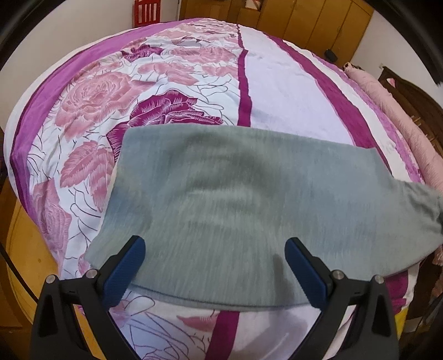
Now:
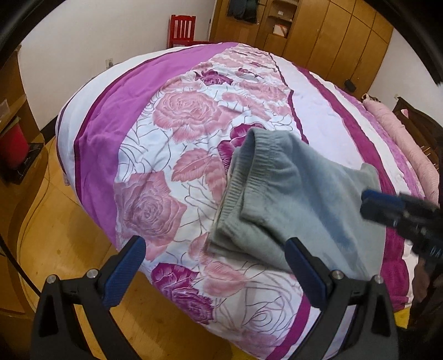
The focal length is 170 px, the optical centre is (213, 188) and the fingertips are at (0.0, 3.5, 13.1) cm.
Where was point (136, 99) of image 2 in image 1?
[47, 101]
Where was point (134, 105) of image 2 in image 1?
[44, 107]
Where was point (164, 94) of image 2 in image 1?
[75, 85]
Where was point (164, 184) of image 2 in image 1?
[55, 193]
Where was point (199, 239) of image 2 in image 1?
[86, 255]
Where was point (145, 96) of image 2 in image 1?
[54, 94]
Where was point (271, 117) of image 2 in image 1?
[199, 80]
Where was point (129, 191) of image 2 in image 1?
[36, 204]
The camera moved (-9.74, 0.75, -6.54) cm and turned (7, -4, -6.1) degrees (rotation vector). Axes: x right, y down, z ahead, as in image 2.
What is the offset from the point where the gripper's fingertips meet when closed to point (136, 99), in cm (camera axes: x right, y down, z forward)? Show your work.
In image 1: (47, 101)
Lens distortion: too large to triangulate
Estimated depth ~ 23.0 cm
Right of the camera ~ -12.6 cm
Down from the camera ~ -14.6 cm
Offset = (right, down, depth) - fingertips = (-12.6, -14.6, 23.0) - (0.0, 3.5, 13.1) = (-12.6, -18.1, 9.9) cm
Between the fingers? no
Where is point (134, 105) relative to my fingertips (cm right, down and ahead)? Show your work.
In image 1: (44, 107)
Lens distortion: too large to triangulate
Estimated depth ~ 22.5 cm
Right of the camera ~ -12.6 cm
Down from the camera ~ -13.3 cm
Offset = (right, down, depth) - fingertips = (-12.6, -13.3, 22.5) - (0.0, 3.5, 13.1) = (-12.6, -16.8, 9.4) cm
Between the fingers? no
